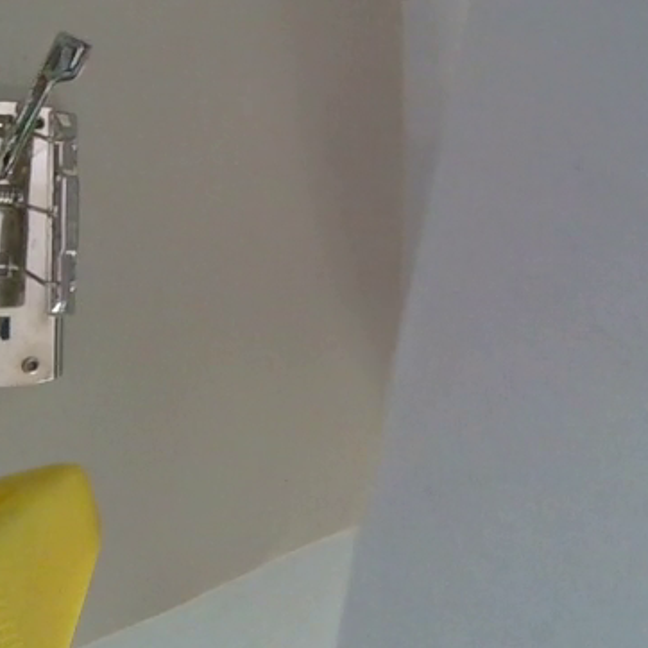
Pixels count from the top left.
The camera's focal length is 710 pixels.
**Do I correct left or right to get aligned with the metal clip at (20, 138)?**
left

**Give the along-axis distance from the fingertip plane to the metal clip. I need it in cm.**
15.7 cm

